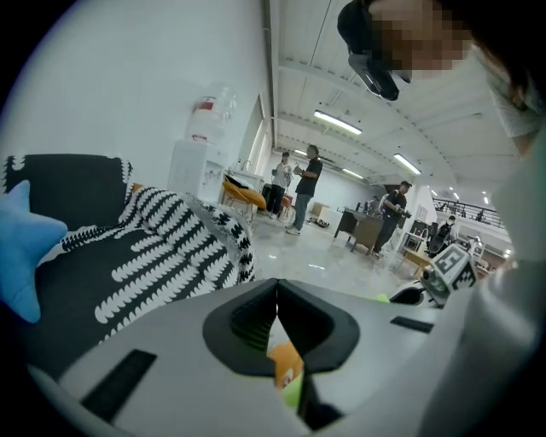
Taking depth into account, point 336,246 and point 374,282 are 108 cm apart.
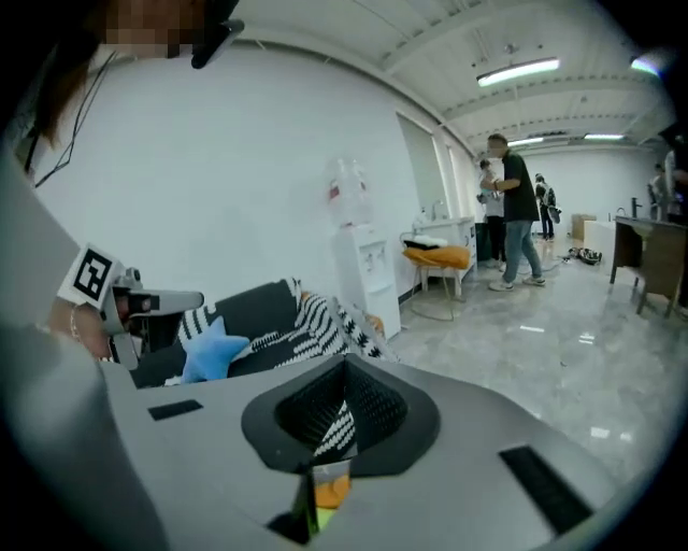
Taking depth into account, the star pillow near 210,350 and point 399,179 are 201 cm apart.
